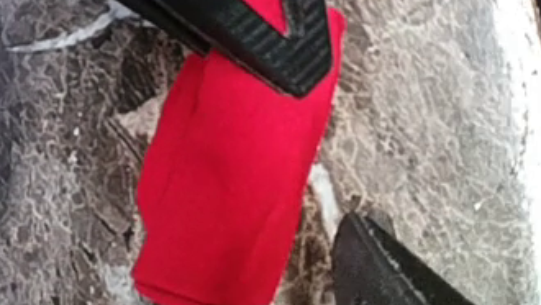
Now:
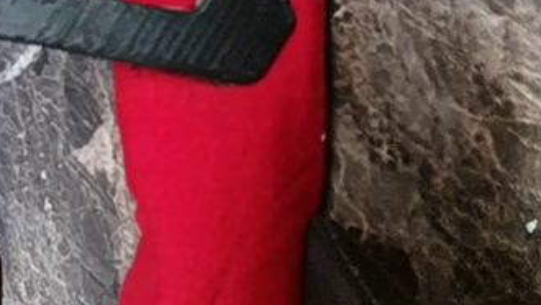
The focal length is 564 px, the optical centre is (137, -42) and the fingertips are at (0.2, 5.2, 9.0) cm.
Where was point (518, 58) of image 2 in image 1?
[482, 98]
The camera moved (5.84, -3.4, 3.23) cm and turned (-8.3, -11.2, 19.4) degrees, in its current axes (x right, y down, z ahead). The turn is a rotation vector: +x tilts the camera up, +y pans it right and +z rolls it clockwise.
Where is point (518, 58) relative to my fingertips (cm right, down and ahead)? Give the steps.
In image 1: (482, 98)
Lens distortion: too large to triangulate
Estimated depth: about 8.0 cm
Right of the camera: about 6.5 cm
Down from the camera: about 1.7 cm
Offset = (right, down, depth) - fingertips = (6.5, 1.7, 8.0) - (0.2, 5.2, 9.0) = (6.3, -3.5, -1.0) cm
Would the fingertips close on that exact spot? no
